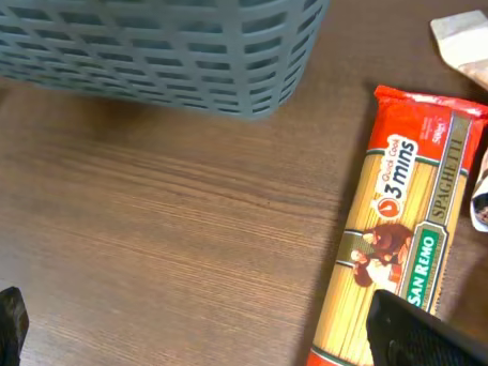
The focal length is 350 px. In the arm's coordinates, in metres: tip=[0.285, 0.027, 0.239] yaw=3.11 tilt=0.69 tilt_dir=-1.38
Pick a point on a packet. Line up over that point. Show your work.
Packet: at (397, 238)
Going straight down, the gripper lands at: (246, 278)
Gap right in the picture ≈ 0.127 m
Gap up in the picture ≈ 0.034 m
Picture right, in the arm's axes = (cos(yaw), sin(yaw)) = (cos(3.11), sin(3.11)) = (-1.000, 0.032)
Picture up, in the arm's axes = (-sin(yaw), cos(yaw)) = (-0.032, -1.000)
Move = gap right × picture right + gap up × picture up = 0.127 × (-1.000, 0.032) + 0.034 × (-0.032, -1.000) = (-0.128, -0.030) m
Target = tip + move = (0.285, 0.027) + (-0.128, -0.030) = (0.157, -0.003) m
Distance to move = √((-0.128)² + (-0.030)²) = 0.131 m
Lined up before the move (within 0.02 m)? 0.131 ≥ 0.02, so no
